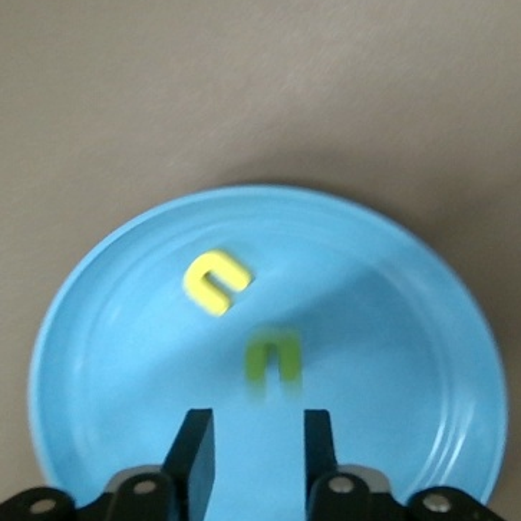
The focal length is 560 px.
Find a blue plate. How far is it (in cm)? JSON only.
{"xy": [399, 353], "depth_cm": 23.6}
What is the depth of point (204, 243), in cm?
22.9
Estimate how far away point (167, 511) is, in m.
0.110
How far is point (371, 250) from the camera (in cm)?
22.3
